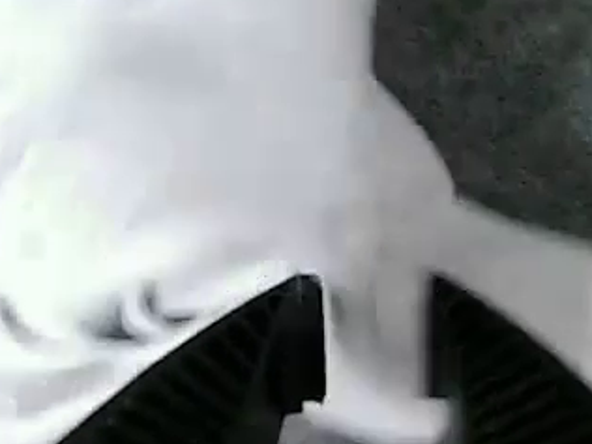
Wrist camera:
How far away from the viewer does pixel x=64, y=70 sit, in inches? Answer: 10.0 in.
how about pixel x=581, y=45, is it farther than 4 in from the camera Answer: Yes.
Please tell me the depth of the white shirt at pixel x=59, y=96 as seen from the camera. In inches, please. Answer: 10.1 in.
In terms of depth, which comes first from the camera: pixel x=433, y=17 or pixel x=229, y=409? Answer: Pixel x=229, y=409.
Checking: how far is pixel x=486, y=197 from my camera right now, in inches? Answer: 10.4 in.
